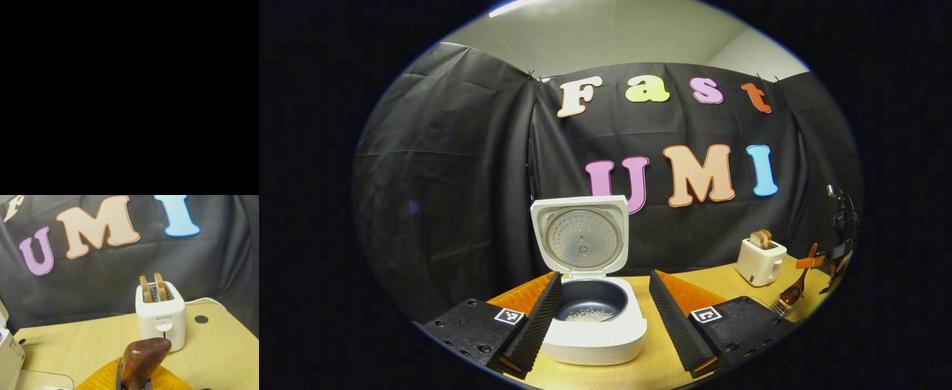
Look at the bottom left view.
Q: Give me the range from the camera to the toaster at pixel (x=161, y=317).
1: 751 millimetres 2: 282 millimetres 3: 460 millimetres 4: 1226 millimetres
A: 2
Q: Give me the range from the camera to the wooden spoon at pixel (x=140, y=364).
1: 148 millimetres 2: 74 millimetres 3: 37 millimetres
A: 2
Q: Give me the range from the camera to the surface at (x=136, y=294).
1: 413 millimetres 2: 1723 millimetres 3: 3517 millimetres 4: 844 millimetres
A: 1
